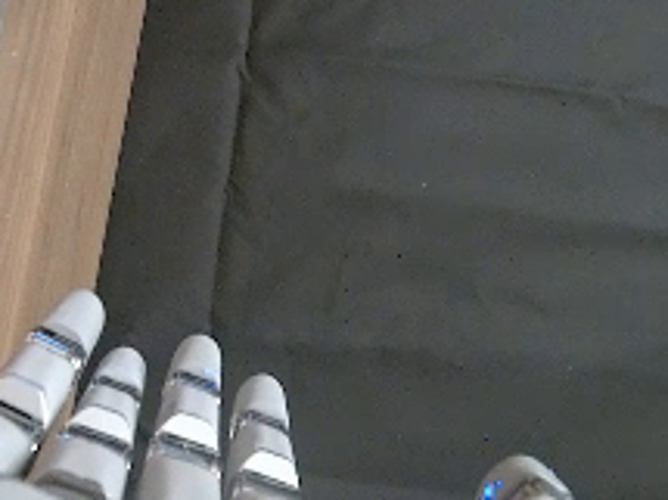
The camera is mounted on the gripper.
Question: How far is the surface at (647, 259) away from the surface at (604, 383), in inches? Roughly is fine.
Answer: 4 inches.

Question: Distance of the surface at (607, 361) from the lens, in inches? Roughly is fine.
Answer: 22 inches.

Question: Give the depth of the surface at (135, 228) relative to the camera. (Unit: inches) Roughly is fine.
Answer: 20 inches.

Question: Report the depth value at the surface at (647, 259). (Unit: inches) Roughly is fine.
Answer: 23 inches.

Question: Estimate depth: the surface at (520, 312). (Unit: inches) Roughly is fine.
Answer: 22 inches.

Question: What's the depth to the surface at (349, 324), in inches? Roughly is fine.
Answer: 21 inches.

